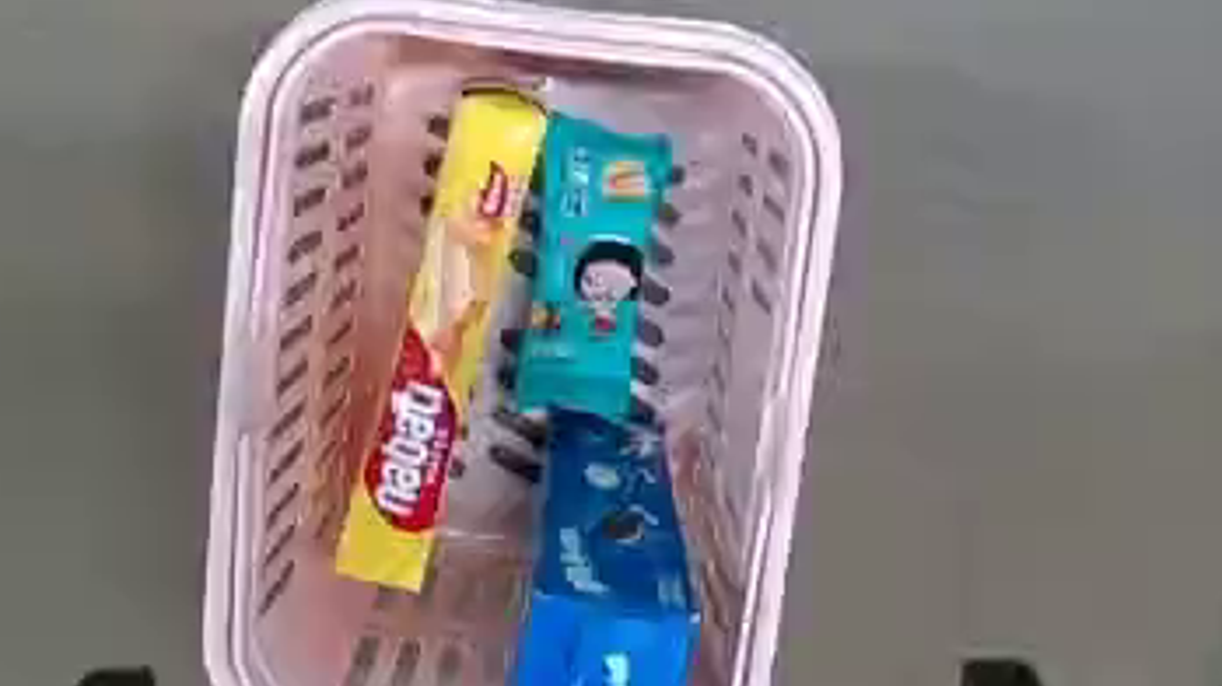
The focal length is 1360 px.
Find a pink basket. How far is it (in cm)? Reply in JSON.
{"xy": [344, 677], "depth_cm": 51.8}
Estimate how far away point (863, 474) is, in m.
0.628
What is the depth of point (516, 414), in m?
0.619
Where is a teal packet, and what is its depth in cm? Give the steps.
Position in the image: (600, 173)
Edges: (576, 407), (611, 129)
Span in pixels = √((611 − 576)² + (407 − 129)²) = 280 px
Actual span ≈ 12.2 cm
Distance from the camera = focal length × actual span ÷ span in pixels = 1360 × 12.2 ÷ 280 = 59.3 cm
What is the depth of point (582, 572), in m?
0.466
